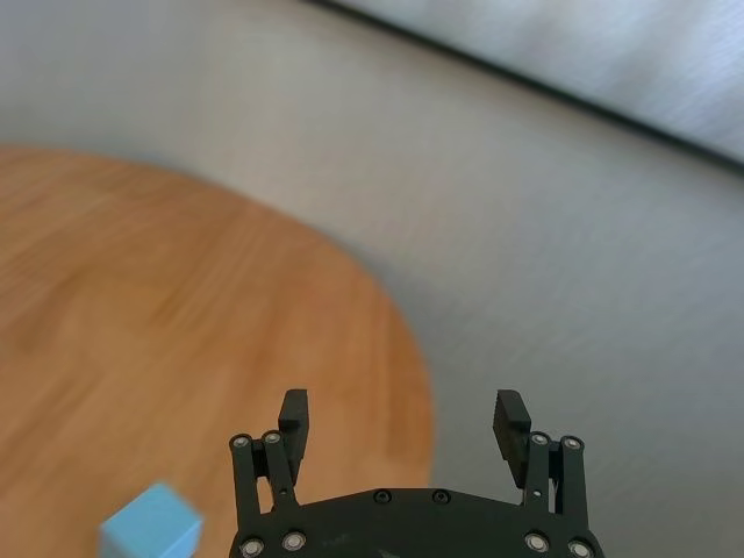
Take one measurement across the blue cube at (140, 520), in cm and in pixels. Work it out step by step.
True size ≈ 4.0 cm
Opposite edges: (106, 520), (201, 520)
Size in the image = 201 - 106 = 95 px
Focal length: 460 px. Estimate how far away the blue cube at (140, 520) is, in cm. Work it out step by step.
Depth = focal length · true size / size in the image = 460 · 4.0 / 95 = 19.4 cm
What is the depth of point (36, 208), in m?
0.428
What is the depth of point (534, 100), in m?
0.458
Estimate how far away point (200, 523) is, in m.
0.213
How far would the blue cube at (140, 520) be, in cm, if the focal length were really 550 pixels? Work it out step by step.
Depth = focal length · true size / size in the image = 550 · 4.0 / 95 = 23.2 cm
